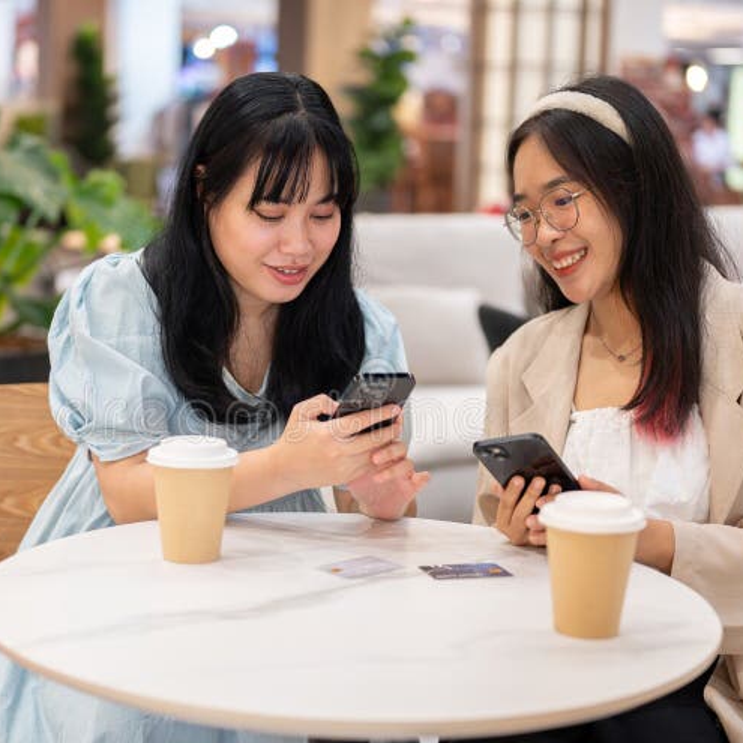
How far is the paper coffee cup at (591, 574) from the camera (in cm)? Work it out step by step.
Endpoints: (591, 491), (591, 640)
True size ≈ 14.4 cm
Size in the image = 640 − 491 = 149 px
Focal length ≈ 1400 px
Distance from the camera = focal length × true size / size in the image = 1400 × 14.4 / 149 = 135.3 cm
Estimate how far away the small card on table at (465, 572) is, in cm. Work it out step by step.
Endpoints: (424, 573), (506, 569)
True size ≈ 9.4 cm
Size in the image = √((506 − 424)² + (573 − 569)²) = 82 px
Distance from the camera = focal length × true size / size in the image = 1400 × 9.4 / 82 = 160.5 cm
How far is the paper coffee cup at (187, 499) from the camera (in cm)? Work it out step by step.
Endpoints: (192, 435), (192, 564)
True size ≈ 14.6 cm
Size in the image = 564 − 435 = 129 px
Distance from the camera = focal length × true size / size in the image = 1400 × 14.6 / 129 = 158.4 cm
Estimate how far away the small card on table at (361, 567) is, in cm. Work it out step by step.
Endpoints: (326, 572), (396, 563)
True size ≈ 8.1 cm
Size in the image = √((396 − 326)² + (572 − 563)²) = 71 px
Distance from the camera = focal length × true size / size in the image = 1400 × 8.1 / 71 = 159.7 cm
